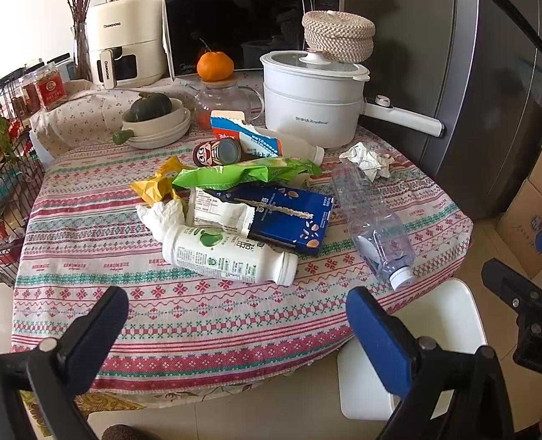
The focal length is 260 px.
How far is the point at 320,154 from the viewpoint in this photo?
422mm

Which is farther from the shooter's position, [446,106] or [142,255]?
[446,106]

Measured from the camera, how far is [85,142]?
529 millimetres

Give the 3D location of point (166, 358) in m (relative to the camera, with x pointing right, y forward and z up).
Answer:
(-0.092, 0.199, -0.129)

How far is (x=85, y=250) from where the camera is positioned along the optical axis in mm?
281

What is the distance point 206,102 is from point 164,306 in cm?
41.1

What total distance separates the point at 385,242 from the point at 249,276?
18.5cm

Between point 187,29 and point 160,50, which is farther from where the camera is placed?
point 160,50

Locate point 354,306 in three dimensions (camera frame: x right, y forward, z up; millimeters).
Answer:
(35, 100, -36)

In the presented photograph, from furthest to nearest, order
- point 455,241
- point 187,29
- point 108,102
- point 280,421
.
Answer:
1. point 108,102
2. point 187,29
3. point 280,421
4. point 455,241

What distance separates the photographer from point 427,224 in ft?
1.145

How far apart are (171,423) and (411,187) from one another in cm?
63.4

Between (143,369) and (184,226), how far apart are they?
0.521ft

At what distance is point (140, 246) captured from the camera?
11.69 inches

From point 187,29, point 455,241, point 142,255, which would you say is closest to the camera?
point 142,255

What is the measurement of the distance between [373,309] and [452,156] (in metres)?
0.585

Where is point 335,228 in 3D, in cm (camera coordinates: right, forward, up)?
(8.6, 33.9, -1.1)

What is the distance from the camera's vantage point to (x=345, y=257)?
0.994 ft

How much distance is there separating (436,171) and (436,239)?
0.314 meters

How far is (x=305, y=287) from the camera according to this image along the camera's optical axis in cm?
27.0

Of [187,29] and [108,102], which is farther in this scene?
[108,102]

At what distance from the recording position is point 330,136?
44.2 cm

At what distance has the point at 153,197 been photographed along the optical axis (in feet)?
1.078
